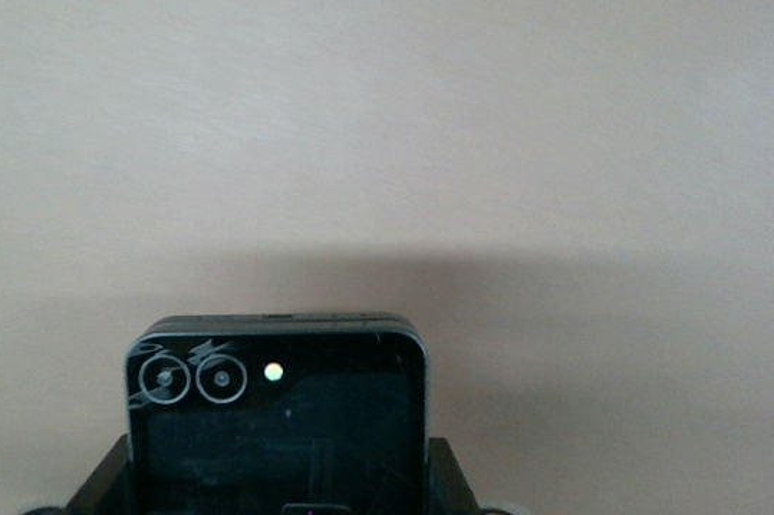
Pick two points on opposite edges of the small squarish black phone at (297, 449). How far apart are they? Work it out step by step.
True span ≈ 6.9 cm
Endpoints: (131, 449), (425, 449)
Span in the image = 425 - 131 = 294 px
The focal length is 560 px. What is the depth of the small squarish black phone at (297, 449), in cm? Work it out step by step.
Distance = focal length * true span / span in the image = 560 * 6.9 / 294 = 13.1 cm
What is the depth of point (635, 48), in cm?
21.0
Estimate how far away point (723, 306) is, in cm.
22.1
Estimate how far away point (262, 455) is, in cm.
13.0
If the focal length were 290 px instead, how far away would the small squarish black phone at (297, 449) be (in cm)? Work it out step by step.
Distance = focal length * true span / span in the image = 290 * 6.9 / 294 = 6.8 cm
